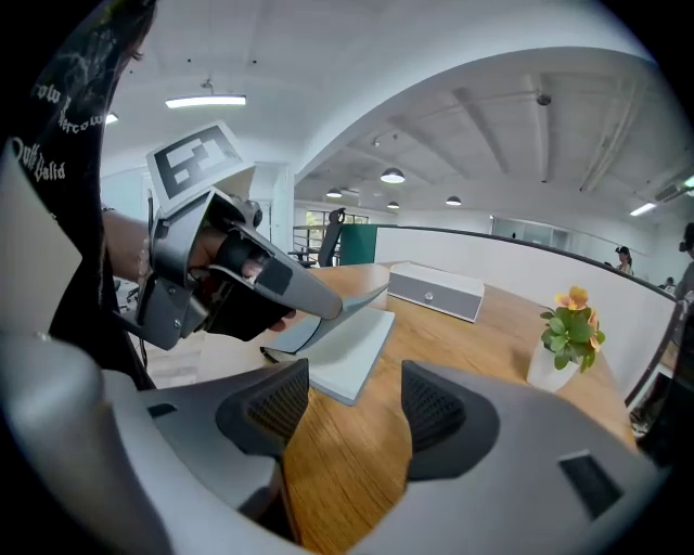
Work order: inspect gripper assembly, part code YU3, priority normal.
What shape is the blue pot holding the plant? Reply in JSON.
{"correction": "The pot is white, not blue.", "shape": "round, narrowing toward the base"}

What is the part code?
The part code is YU3.

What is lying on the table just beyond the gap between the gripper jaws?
It is an open notebook.

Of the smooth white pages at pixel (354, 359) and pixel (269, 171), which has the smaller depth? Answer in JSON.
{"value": "smooth white pages at pixel (354, 359)"}

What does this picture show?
A hand-held gripper device is at work at a wooden desk in a bright office, with a notebook, a box and a potted flower on the desk.

